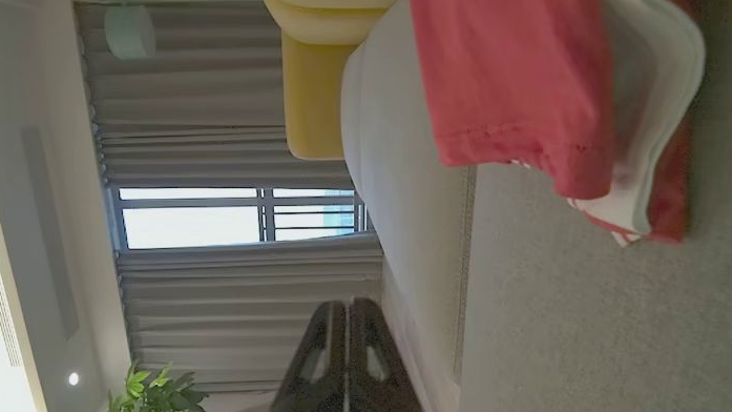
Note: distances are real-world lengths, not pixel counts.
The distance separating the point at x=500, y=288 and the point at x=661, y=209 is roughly 0.16 metres.
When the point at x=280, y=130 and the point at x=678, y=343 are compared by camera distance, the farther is the point at x=280, y=130.
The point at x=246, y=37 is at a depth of 3.58 metres.
